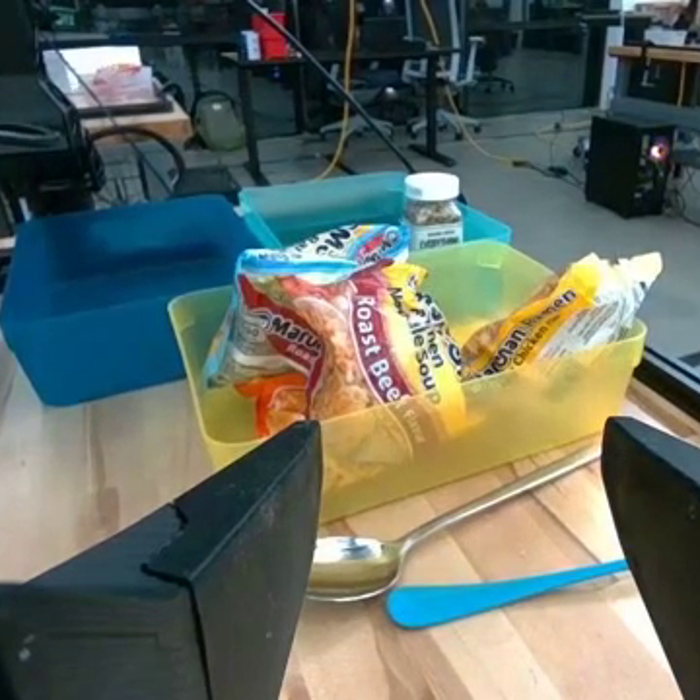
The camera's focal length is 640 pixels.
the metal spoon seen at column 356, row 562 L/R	left
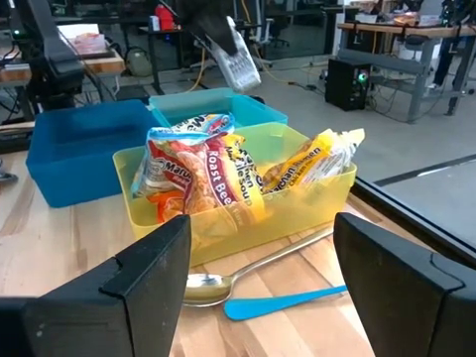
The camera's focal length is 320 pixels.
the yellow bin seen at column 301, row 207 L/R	right
